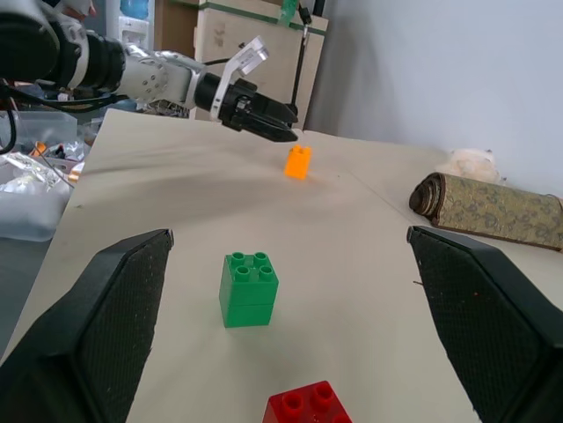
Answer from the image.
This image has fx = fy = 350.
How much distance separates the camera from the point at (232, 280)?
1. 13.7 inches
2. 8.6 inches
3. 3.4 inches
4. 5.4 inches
2.
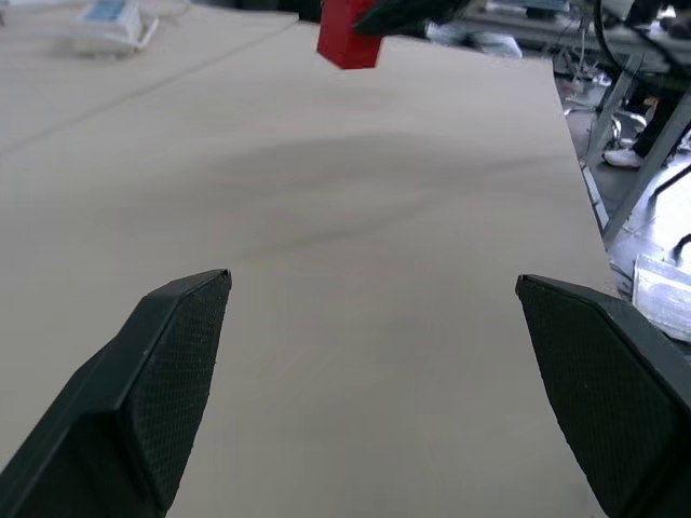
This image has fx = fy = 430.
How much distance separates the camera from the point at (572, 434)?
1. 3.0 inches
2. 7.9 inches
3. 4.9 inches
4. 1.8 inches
1.
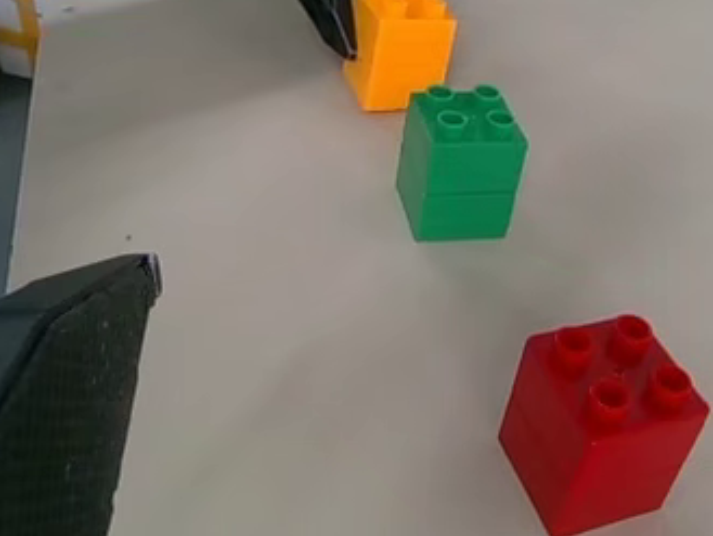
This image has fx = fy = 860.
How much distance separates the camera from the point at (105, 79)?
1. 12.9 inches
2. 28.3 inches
1.
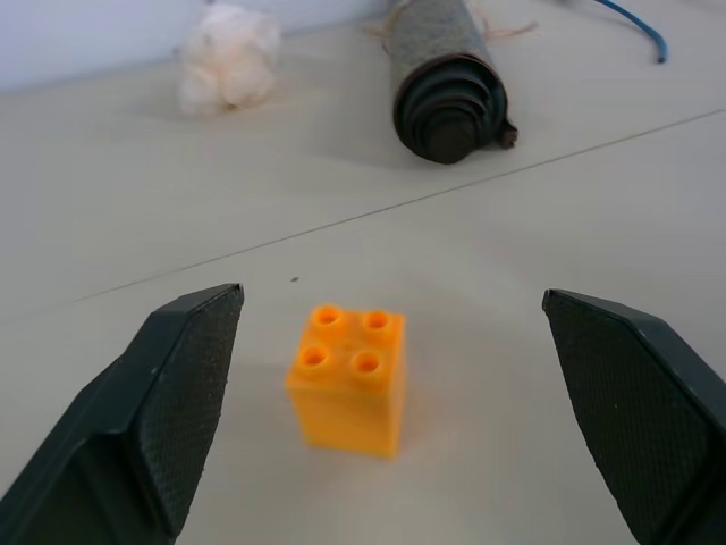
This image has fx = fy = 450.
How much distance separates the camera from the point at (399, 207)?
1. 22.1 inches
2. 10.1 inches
2.
